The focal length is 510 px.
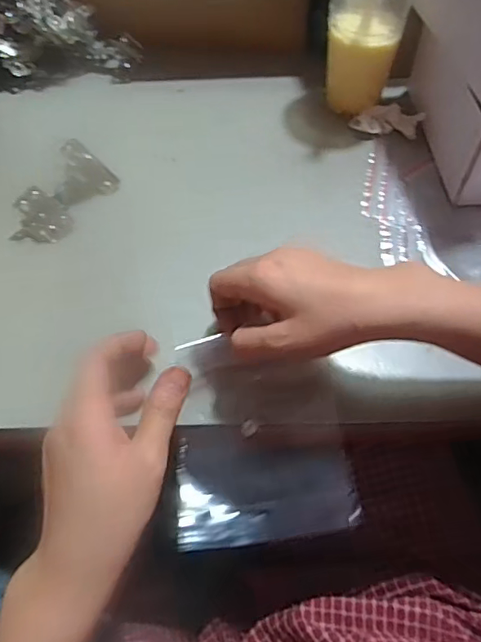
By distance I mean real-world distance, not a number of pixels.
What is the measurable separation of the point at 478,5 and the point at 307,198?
22.0 centimetres

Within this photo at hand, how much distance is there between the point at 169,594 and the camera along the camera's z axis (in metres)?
0.54

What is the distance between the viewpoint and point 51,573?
0.28 m

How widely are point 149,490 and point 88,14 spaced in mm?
544

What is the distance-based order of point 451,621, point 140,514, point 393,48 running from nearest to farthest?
1. point 140,514
2. point 451,621
3. point 393,48

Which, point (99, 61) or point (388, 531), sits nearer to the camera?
point (388, 531)

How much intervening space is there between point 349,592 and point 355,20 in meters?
0.54

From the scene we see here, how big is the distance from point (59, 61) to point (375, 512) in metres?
0.60

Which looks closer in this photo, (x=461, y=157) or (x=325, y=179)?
(x=461, y=157)

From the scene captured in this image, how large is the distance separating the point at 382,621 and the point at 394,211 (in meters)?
0.35

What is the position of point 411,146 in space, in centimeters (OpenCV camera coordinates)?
(19.0, -19.5, 53.9)

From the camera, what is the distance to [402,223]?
475mm

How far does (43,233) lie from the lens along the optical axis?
46.8 cm

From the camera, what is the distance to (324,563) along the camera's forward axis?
50.2cm

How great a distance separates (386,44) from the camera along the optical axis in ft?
1.58

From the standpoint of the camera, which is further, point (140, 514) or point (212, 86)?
point (212, 86)

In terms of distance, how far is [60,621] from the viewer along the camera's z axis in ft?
0.90

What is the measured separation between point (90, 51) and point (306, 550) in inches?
23.35

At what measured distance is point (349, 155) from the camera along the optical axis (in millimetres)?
524

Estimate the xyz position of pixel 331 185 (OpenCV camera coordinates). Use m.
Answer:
(0.095, -0.141, 0.506)

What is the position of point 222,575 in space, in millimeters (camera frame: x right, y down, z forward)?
(-15, 246, 533)

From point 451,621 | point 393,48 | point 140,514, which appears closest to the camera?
point 140,514

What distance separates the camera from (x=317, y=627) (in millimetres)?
435
